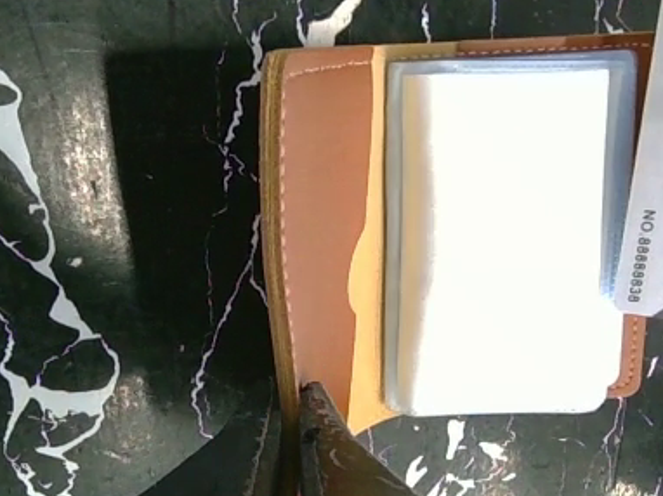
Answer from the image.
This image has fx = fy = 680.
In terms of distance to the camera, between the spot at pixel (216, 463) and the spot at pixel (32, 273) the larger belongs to the spot at pixel (32, 273).
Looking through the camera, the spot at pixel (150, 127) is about 0.150 m away.
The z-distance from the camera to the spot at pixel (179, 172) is 0.155 m.
